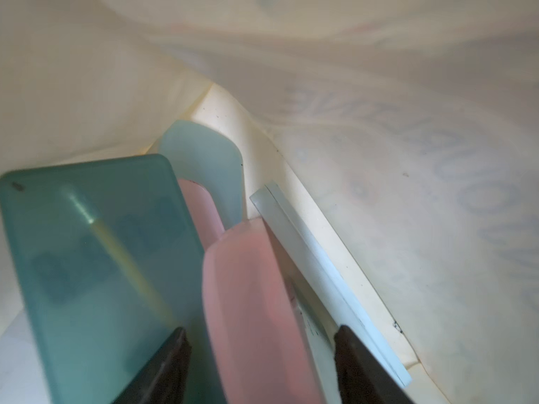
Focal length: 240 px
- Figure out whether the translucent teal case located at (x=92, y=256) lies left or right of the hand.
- Hmm, left.
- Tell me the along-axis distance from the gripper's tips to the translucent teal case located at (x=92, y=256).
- 1 centimetre or so.
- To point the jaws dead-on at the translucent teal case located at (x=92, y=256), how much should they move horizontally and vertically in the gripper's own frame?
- You'd move 6.5 cm left and 3.3 cm up.
